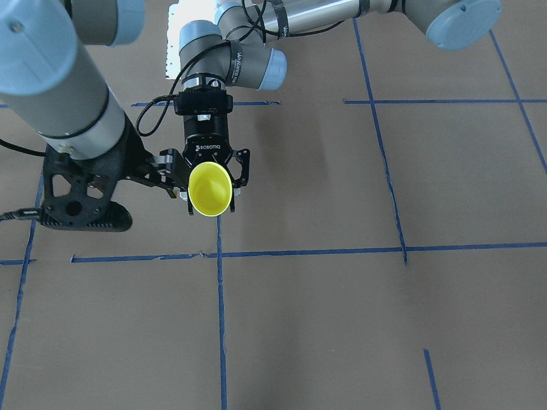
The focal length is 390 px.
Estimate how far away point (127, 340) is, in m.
0.757
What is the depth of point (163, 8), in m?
1.123
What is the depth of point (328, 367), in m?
0.753
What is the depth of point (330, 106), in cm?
101.1
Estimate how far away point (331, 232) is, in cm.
87.1
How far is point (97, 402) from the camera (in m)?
0.711
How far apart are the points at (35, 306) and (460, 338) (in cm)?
84.5
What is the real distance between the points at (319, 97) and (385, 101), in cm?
17.2
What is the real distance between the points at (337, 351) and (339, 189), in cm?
35.7
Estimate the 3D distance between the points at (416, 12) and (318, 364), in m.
0.703
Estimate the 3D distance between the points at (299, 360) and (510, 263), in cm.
50.9
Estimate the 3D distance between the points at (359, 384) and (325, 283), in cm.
19.7
